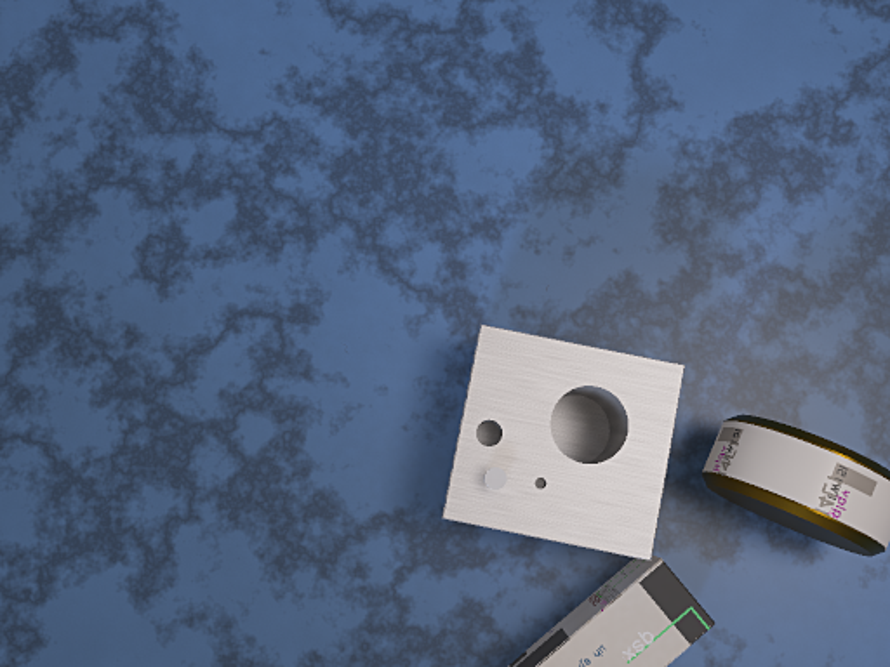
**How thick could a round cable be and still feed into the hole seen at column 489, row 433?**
0.5 inches.

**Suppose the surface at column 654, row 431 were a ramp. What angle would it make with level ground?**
0 degrees.

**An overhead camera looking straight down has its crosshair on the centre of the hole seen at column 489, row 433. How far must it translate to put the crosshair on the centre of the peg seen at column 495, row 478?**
0.8 inches.

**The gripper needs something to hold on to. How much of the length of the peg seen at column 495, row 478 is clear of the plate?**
0.3 inches.

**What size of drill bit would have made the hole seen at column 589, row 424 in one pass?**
1.3 inches.

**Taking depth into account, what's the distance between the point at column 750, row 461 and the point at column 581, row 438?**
3.5 inches.

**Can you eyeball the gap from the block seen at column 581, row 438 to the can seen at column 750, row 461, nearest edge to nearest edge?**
0.9 inches.

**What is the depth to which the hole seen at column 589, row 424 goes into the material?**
2.2 inches.

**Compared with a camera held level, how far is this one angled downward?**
83 degrees.

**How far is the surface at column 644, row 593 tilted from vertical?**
90 degrees.

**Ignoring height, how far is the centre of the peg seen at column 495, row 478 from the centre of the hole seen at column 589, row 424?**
1.9 inches.

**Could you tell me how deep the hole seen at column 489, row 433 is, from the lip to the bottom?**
0.9 inches.

